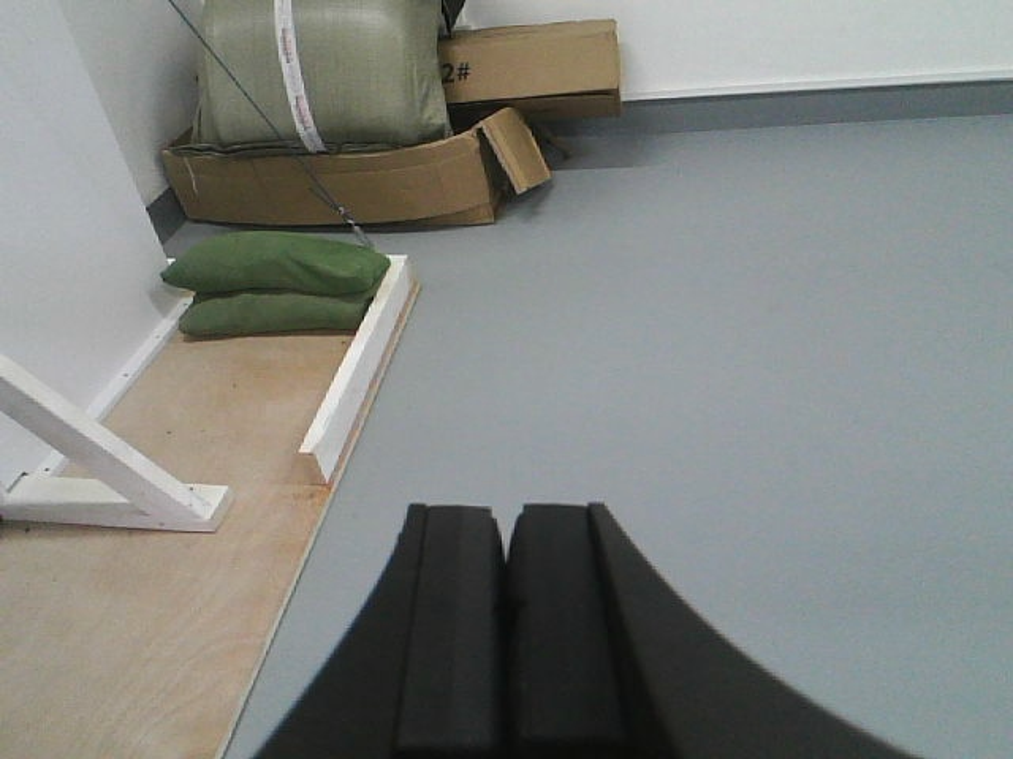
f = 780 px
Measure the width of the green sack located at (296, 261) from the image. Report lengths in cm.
12.5 centimetres.

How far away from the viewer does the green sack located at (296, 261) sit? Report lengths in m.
1.676 metres.

